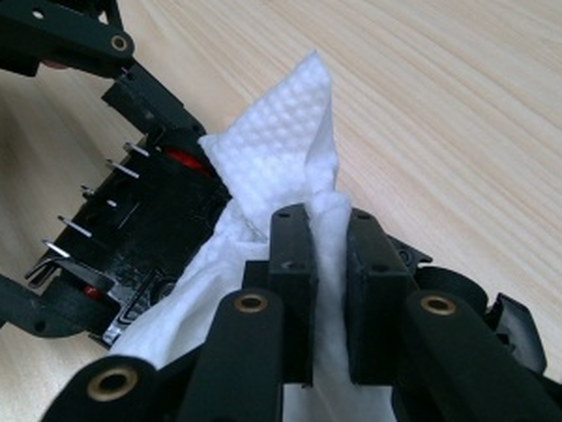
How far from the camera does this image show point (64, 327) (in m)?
0.115

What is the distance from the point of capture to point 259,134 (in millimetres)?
97

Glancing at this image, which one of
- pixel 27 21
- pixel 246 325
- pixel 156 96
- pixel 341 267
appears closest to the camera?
pixel 246 325

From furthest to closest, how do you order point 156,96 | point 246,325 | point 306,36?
point 306,36, point 156,96, point 246,325

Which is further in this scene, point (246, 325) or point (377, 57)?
point (377, 57)

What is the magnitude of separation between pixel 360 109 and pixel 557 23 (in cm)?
14.0

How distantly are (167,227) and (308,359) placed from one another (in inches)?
2.88

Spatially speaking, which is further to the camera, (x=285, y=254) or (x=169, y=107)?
(x=169, y=107)

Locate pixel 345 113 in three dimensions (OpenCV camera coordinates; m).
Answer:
(0.031, -0.046, 0.193)

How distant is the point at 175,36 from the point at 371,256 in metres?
0.192

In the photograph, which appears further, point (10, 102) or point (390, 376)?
point (10, 102)

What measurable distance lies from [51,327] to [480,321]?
0.109 meters

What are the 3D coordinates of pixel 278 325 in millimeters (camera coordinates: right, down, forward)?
(0, 17, 61)

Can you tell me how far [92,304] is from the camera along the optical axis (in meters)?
0.118

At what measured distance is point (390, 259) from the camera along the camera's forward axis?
0.076 metres

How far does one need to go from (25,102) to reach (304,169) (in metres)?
0.164

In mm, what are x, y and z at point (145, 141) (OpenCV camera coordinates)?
(-47, -24, 141)

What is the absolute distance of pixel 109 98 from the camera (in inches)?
5.48

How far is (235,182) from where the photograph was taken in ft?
0.318

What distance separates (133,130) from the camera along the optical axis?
0.184 m

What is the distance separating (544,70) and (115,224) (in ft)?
0.725

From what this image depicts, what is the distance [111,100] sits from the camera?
14.0cm

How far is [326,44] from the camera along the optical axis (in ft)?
0.719
